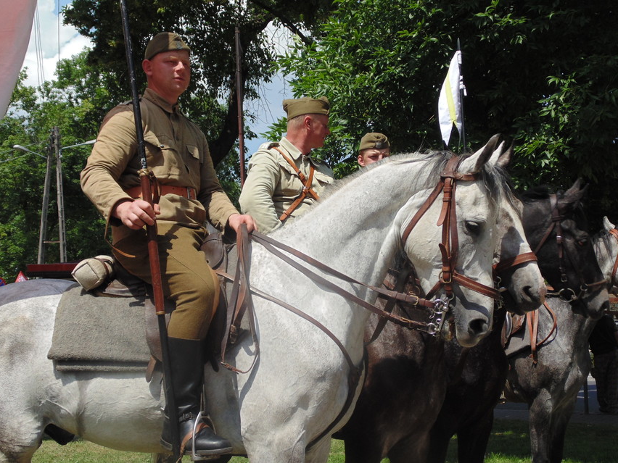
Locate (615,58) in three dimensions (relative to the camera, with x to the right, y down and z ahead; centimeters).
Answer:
(377, -213, 800)

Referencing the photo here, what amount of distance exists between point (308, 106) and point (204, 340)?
224 cm

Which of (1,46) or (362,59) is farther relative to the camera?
(362,59)

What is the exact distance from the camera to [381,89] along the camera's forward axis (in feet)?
30.4

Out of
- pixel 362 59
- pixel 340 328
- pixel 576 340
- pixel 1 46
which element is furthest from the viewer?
pixel 362 59

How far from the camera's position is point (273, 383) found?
3252 mm

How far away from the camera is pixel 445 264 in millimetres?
3259

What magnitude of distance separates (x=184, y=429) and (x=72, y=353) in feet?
2.39

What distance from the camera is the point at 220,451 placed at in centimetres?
325

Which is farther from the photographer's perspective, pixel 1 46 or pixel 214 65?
pixel 214 65

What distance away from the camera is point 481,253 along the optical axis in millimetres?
3307

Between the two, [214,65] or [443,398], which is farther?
[214,65]

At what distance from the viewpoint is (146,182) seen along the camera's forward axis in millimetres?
3396

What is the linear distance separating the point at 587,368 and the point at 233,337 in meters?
4.57

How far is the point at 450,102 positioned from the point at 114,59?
36.6ft

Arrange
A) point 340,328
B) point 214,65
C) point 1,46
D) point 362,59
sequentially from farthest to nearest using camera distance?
point 214,65 → point 362,59 → point 1,46 → point 340,328

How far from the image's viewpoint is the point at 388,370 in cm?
437

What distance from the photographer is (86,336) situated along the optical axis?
3.50 metres

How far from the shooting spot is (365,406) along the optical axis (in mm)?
4290

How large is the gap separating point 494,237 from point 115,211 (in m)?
1.93

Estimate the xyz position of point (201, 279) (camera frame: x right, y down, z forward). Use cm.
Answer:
(-56, 25, 343)

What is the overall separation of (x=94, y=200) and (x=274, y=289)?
1.04m

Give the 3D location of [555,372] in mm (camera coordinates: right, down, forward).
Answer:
(2364, 1354, 6239)
